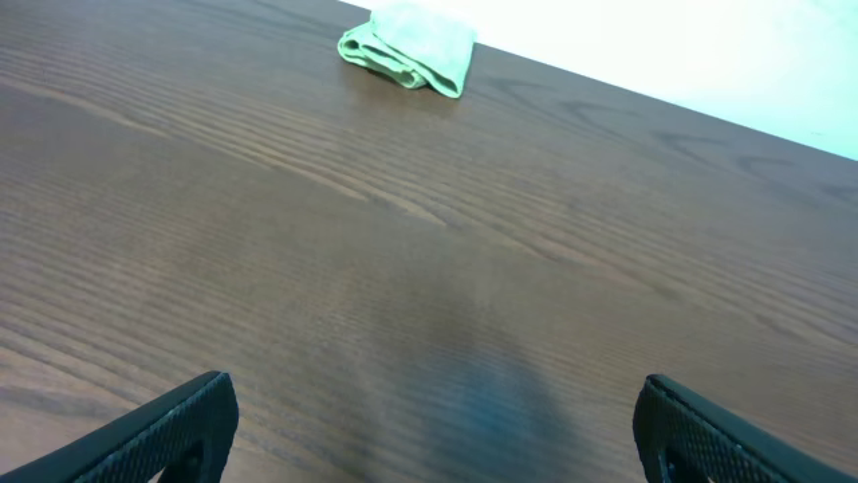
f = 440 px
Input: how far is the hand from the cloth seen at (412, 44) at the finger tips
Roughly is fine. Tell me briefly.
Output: Straight-line range from the fingertips to the cloth: 41 cm.
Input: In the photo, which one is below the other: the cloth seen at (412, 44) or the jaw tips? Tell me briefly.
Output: In the photo, the jaw tips are below the cloth seen at (412, 44).
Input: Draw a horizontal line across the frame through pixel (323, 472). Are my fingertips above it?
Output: Yes.
